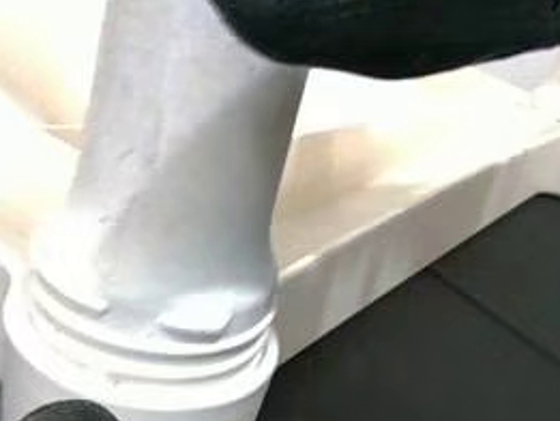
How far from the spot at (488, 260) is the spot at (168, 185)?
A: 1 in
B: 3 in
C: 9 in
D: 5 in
C: 9 in
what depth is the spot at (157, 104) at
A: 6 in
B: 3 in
A: 6 in
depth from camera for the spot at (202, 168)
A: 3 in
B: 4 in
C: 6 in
C: 6 in
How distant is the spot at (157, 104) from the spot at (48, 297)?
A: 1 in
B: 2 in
B: 2 in
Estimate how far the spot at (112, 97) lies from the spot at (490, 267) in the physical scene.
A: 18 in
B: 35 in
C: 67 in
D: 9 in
D: 9 in
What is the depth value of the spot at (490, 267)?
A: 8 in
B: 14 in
B: 14 in
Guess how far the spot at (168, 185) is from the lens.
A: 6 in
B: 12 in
A: 6 in
